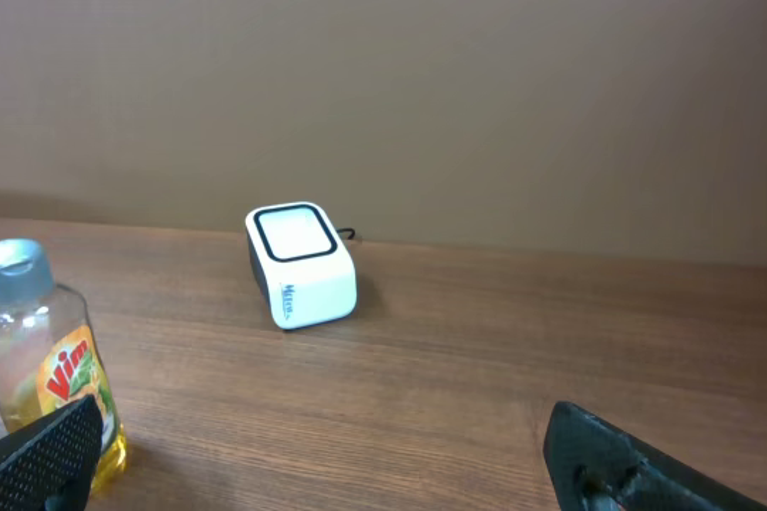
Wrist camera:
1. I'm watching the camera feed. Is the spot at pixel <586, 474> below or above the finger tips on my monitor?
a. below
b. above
a
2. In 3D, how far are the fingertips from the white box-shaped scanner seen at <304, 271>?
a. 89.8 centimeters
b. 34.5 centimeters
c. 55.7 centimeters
b
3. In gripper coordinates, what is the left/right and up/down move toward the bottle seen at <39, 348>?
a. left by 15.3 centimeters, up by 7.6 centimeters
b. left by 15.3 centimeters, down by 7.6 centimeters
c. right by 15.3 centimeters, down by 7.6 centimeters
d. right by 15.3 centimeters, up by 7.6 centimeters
b
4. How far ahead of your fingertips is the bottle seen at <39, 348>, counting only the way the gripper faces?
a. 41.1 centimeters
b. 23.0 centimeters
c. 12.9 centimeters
c
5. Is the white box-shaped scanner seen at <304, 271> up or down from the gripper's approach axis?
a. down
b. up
a
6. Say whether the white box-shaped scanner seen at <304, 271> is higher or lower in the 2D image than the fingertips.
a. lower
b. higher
b
